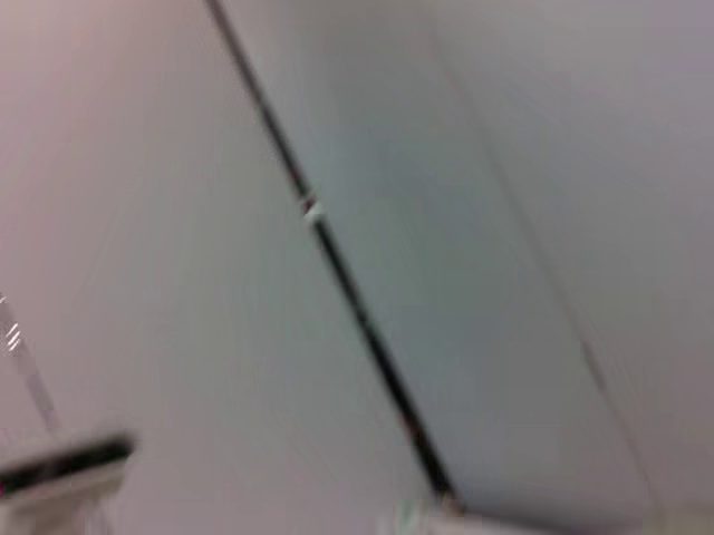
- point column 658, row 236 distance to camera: 475mm
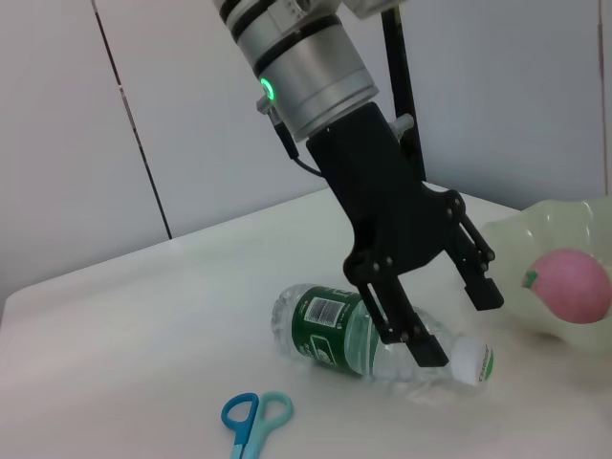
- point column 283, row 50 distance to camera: 314mm
